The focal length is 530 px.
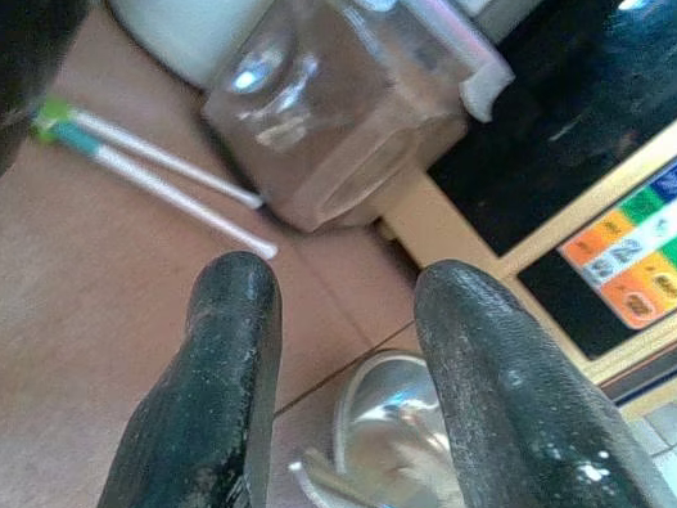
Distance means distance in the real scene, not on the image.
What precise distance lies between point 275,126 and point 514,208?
0.547 ft

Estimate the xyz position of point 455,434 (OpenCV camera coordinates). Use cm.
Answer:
(1.8, 2.8, 8.2)

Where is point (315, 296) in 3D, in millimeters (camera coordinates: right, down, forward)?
(-14, 24, 294)

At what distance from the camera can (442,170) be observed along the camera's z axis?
1.190 ft

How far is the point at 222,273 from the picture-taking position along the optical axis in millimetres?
89

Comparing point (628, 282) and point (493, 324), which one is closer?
point (493, 324)

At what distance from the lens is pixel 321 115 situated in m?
0.273

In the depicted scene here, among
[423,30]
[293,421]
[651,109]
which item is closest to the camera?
[293,421]

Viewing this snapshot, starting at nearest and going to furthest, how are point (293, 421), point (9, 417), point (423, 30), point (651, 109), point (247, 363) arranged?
point (247, 363) → point (9, 417) → point (293, 421) → point (423, 30) → point (651, 109)

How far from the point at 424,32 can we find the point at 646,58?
141 mm

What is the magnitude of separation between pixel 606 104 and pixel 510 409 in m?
0.307

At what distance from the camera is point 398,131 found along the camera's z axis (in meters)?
0.272

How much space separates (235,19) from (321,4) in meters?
0.075

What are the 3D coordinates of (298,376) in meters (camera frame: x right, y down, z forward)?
(-0.019, 0.057, 0.241)

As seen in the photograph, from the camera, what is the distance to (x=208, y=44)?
326 millimetres

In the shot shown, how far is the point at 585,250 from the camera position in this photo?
32.9 centimetres

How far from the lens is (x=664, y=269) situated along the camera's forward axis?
31.2cm

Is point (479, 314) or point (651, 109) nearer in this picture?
point (479, 314)

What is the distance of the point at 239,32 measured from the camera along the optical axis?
1.049ft

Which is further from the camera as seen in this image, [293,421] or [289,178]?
[289,178]

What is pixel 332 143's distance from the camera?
0.274m

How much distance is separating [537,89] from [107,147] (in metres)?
0.258

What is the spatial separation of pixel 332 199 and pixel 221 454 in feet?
0.814
